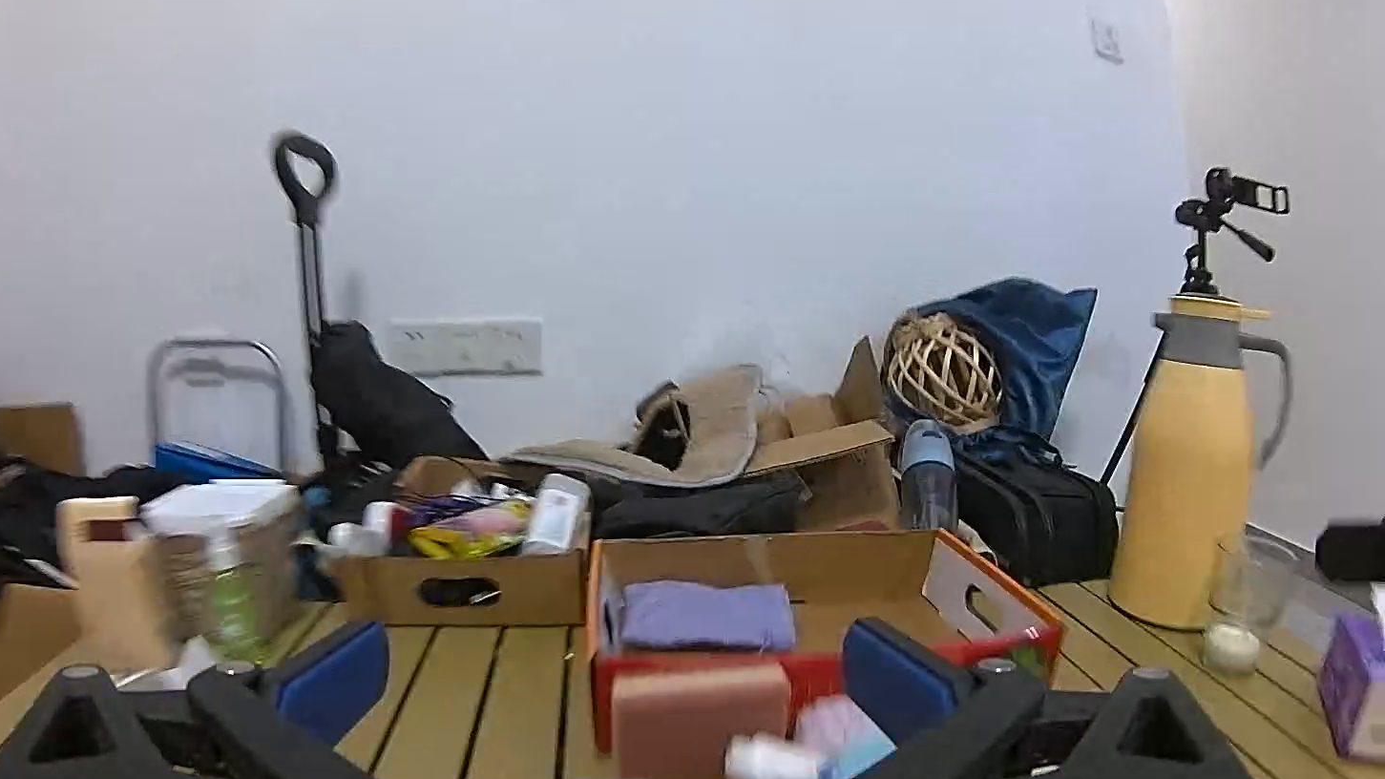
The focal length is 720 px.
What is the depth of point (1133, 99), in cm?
105.6
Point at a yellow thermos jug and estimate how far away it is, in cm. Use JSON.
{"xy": [1185, 470], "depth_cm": 48.4}
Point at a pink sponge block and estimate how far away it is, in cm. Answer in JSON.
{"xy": [699, 718], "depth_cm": 36.9}
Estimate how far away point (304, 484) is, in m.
0.81
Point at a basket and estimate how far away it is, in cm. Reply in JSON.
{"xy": [272, 551], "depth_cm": 55.8}
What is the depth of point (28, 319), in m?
1.08
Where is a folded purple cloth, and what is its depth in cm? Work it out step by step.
Position in the image: (706, 617)
Edges: (621, 614), (794, 617)
Size in pixels = sqrt((794 - 621)**2 + (617 - 614)**2) = 173 px
Real size ~ 13.8 cm
Depth = focal length * real size / size in pixels = 720 * 13.8 / 173 = 57.4 cm
